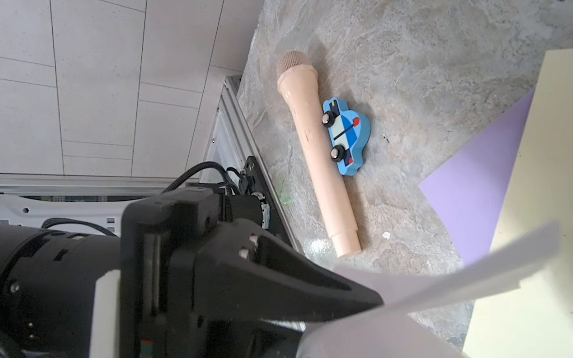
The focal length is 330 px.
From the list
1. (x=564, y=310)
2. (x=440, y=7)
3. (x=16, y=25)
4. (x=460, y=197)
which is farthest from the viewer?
(x=16, y=25)

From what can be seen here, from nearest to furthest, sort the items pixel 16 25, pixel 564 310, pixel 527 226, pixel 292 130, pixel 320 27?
1. pixel 564 310
2. pixel 527 226
3. pixel 320 27
4. pixel 292 130
5. pixel 16 25

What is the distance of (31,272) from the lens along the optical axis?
0.129 metres

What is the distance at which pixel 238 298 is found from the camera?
0.363 ft

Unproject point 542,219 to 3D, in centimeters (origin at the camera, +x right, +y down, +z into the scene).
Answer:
(15.5, 2.4, 19.6)

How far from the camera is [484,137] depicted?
228 millimetres

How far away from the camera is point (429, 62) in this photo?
26.9 centimetres

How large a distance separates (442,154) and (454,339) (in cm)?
13.3

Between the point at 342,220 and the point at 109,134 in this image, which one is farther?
the point at 109,134

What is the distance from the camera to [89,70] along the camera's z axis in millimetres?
591

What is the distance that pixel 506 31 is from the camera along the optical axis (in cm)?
21.9

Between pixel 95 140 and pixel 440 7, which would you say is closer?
pixel 440 7

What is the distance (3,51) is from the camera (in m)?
0.531

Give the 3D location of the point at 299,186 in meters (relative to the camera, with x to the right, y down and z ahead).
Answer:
(0.017, 0.011, 0.434)

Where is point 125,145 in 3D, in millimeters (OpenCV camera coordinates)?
(-353, -66, 717)

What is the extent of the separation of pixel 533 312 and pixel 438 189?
9.6cm

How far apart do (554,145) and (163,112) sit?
26.13 inches

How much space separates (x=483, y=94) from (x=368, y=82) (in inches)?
4.68

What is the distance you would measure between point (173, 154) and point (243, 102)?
0.264 metres

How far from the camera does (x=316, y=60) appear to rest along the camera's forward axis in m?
0.409

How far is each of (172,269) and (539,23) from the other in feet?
0.803

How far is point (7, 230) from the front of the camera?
0.148 m

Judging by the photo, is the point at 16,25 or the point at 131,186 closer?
the point at 16,25
